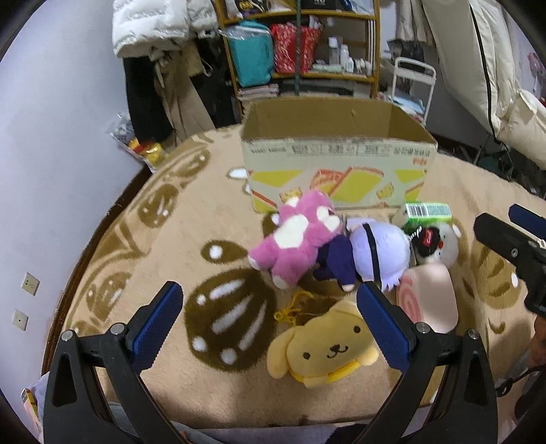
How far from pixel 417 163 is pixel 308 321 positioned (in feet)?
0.728

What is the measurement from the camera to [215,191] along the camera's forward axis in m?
0.329

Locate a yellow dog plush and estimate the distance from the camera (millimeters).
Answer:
(324, 345), 149 millimeters

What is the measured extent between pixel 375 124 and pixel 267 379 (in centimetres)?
40.2

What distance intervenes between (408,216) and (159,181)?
0.453 meters

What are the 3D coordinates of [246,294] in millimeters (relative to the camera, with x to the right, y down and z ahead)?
(-25, 79, 224)

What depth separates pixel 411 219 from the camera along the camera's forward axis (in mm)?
204

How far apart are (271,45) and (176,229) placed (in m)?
0.885

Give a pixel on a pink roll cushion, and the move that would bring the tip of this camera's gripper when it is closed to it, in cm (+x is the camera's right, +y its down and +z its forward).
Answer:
(428, 301), offset (15.0, 3.9, 1.6)

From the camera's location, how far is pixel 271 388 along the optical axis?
162 millimetres

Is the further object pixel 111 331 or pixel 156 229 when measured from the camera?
pixel 156 229

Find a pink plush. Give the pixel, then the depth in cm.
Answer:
(295, 241), 21.6 cm

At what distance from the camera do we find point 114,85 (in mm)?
683

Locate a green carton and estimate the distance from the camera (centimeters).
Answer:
(427, 213), 20.1 centimeters

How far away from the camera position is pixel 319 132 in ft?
1.081

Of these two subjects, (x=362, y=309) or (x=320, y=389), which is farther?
(x=320, y=389)

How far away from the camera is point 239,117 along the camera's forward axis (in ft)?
3.283

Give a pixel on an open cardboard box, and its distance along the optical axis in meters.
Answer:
[338, 171], 0.229 meters

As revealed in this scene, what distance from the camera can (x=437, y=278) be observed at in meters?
0.156

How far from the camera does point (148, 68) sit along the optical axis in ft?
2.011

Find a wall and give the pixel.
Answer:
[51, 137]

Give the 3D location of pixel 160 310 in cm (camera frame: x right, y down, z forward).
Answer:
(-4.9, 3.9, 7.9)

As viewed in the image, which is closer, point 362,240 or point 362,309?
point 362,309
